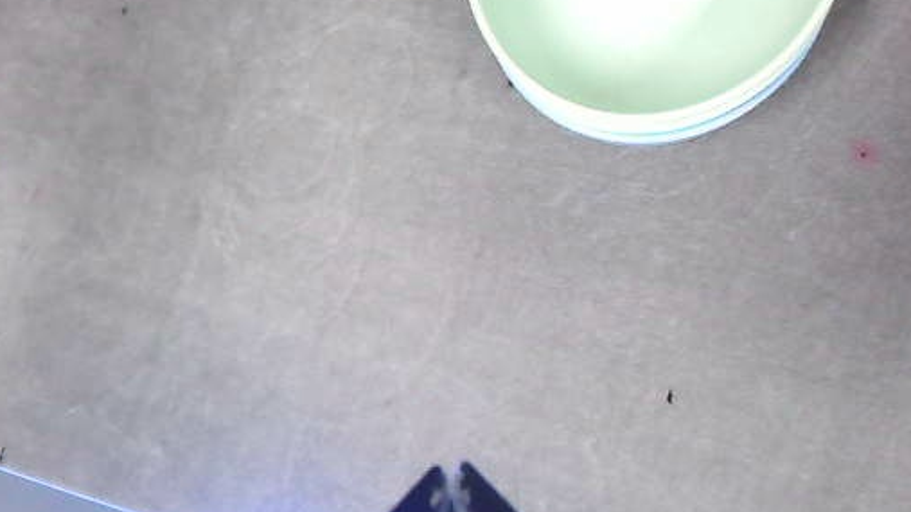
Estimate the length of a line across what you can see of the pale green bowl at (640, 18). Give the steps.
Actual size: about 12.2 cm
Edge pixels: (477, 20), (823, 20)
Apparent size = 823 - 477 = 346 px
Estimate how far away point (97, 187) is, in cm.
43.5
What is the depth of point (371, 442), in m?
0.394
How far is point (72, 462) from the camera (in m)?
0.428
